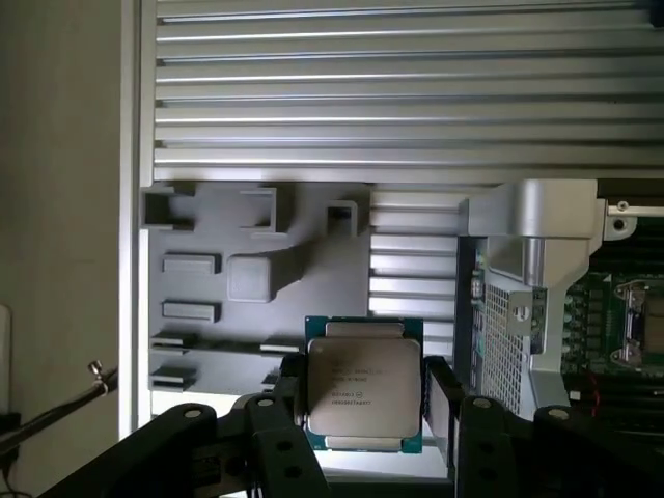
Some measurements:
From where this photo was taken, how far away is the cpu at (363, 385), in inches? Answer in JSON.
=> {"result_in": 5.7}
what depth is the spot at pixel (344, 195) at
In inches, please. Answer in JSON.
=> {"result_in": 14.5}
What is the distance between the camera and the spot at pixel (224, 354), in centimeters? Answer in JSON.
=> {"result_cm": 36.8}
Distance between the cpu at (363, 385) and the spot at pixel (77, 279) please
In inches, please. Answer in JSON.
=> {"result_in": 53.2}
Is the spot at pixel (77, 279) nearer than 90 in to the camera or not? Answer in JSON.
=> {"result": true}
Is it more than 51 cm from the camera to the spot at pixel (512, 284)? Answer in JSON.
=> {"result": false}
